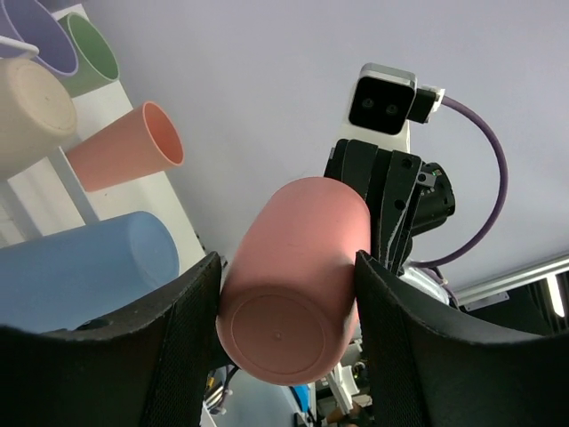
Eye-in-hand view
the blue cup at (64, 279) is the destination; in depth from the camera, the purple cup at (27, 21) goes closer
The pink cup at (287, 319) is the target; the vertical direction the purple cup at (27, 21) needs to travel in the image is down.
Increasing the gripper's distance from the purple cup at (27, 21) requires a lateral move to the right.
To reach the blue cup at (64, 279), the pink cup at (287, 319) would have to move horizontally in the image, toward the left.
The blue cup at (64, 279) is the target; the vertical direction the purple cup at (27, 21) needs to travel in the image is down.
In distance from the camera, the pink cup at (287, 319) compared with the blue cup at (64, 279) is closer.
